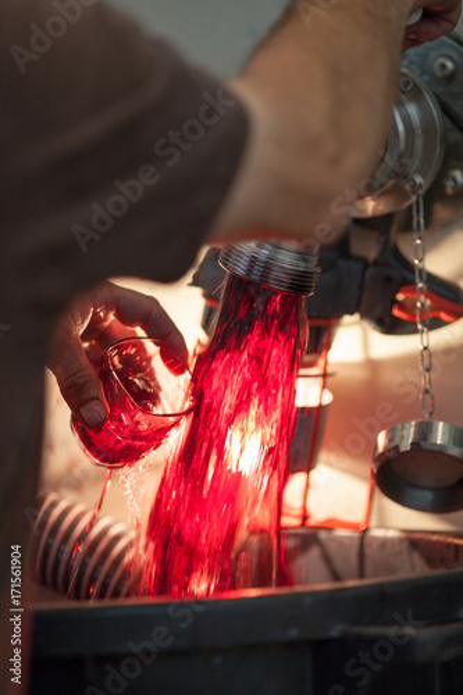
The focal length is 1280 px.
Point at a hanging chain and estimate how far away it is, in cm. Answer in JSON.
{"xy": [421, 295], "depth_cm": 116.0}
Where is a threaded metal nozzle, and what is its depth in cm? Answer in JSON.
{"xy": [274, 266], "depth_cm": 92.3}
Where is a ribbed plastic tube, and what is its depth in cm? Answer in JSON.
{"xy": [81, 552], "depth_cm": 109.5}
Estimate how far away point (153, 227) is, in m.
0.672
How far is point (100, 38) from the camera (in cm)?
65.6
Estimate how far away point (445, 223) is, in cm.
123.1
